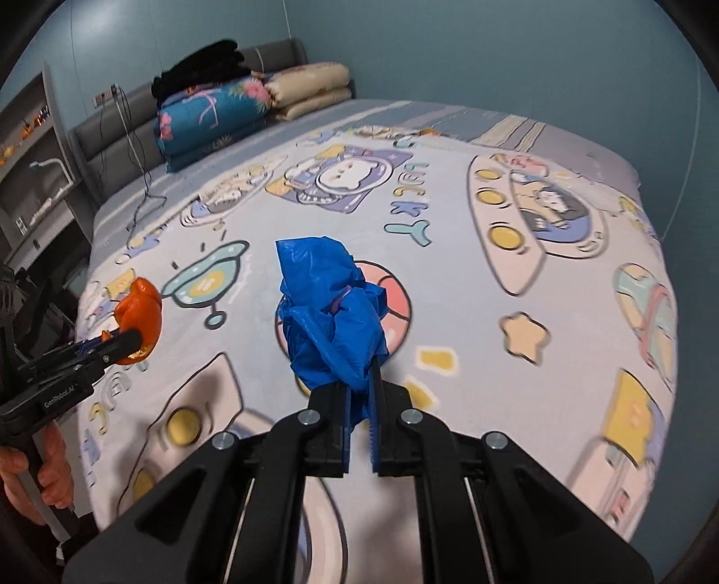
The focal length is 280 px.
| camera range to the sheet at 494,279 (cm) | 27.2 |
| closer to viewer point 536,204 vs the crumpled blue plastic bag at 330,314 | crumpled blue plastic bag at 330,314 |
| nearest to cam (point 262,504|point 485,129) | point 262,504 |
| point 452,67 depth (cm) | 104.2 |
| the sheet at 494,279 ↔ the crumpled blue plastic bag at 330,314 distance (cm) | 22.3 |
